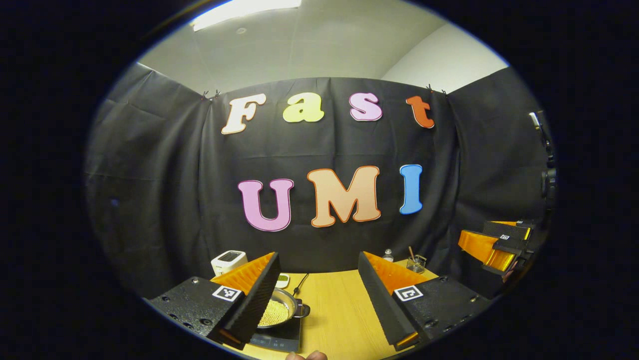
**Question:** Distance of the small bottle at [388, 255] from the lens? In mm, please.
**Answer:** About 609 mm

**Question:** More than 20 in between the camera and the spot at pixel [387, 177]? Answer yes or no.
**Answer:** Yes

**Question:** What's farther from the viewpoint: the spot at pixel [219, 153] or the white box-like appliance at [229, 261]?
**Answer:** The spot at pixel [219, 153]

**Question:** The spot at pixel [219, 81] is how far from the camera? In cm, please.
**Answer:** About 117.4 cm

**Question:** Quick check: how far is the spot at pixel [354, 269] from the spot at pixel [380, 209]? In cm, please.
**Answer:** About 39.7 cm

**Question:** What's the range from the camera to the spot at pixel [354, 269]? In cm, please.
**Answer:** About 74.1 cm

